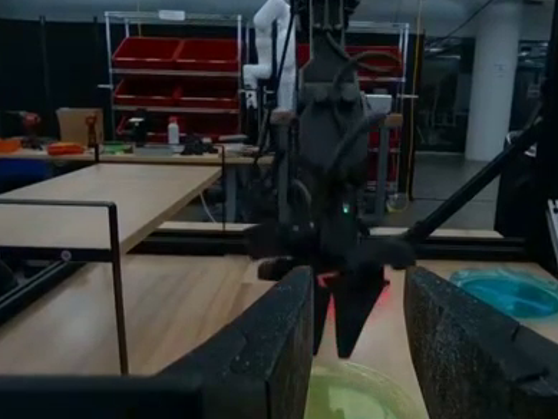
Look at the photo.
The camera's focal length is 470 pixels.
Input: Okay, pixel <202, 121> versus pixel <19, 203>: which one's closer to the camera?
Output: pixel <19, 203>
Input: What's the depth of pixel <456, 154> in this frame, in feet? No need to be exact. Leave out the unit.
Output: 15
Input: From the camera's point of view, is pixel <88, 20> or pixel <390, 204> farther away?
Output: pixel <88, 20>
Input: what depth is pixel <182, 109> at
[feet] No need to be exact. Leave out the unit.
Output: 13
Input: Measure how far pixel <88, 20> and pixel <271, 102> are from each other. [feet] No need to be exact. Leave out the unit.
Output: 9
